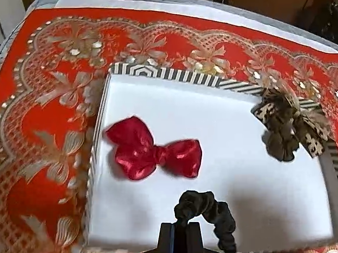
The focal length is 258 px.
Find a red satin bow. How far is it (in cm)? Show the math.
Location: (155, 154)
Edges: (114, 149), (200, 145)
Apparent size = √((200 - 114)² + (149 - 145)²) = 86 px
Physical size ≈ 9.9 cm
Depth = focal length · physical size / apparent size = 258 · 9.9 / 86 = 29.7 cm
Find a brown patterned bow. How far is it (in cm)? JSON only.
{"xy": [290, 125], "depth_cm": 35.2}
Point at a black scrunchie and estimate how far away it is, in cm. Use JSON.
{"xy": [224, 217], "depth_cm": 12.6}
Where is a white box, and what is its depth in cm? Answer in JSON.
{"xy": [222, 116], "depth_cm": 35.0}
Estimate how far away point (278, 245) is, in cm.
28.2
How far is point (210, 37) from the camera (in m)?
0.444
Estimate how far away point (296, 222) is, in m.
0.302
